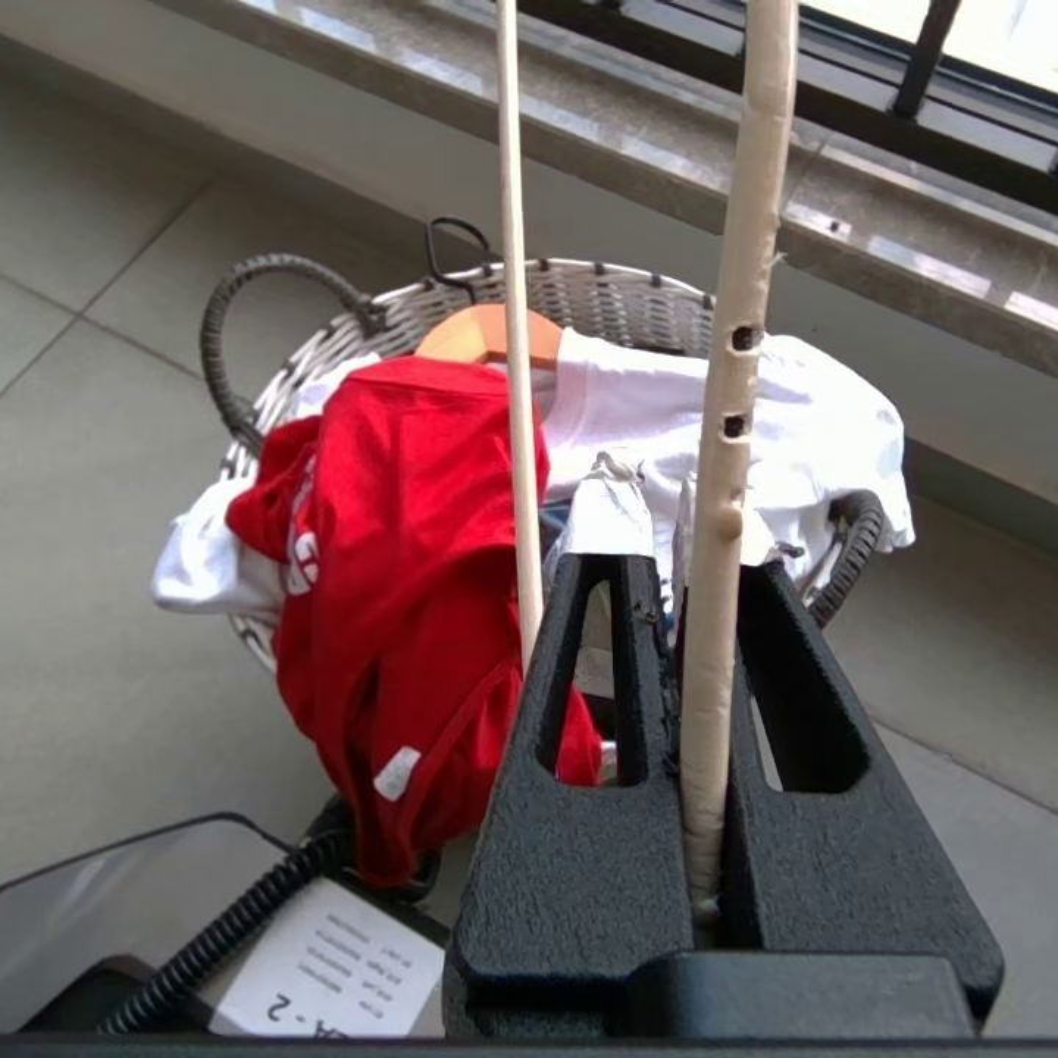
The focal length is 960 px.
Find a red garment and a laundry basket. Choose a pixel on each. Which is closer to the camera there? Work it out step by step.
Red garment: at (371, 509), depth ≈ 47.3 cm
Laundry basket: at (638, 310), depth ≈ 65.8 cm
Compare the depths: 47.3 < 65.8
Closer to the camera: red garment
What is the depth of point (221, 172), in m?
1.137
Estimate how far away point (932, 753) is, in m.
0.835
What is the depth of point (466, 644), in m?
0.476
